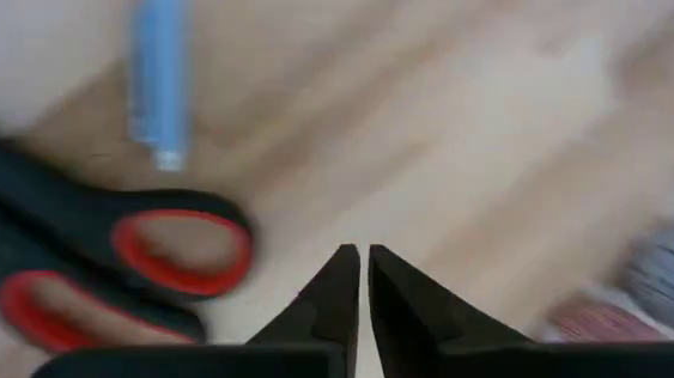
far object pixel 351,294 vs pixel 52,291: pixel 52,291
distance camera to pixel 217,153 (millimeters): 114
depth separation pixel 141,263 to pixel 328,250 (millimeters): 29
camera-to-pixel 350,255 distance (millimeters): 96
pixel 350,255–pixel 351,294 distance (millimeters): 23
